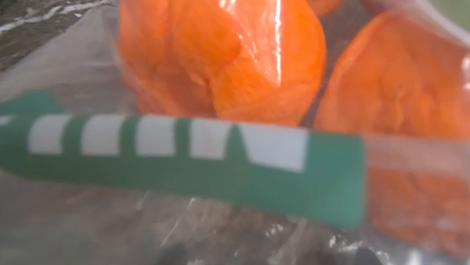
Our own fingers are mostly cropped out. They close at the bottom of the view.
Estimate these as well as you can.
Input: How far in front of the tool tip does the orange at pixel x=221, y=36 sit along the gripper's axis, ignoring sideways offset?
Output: 0.008m
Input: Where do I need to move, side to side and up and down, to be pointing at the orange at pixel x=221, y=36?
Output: left 0.010m, up 0.065m
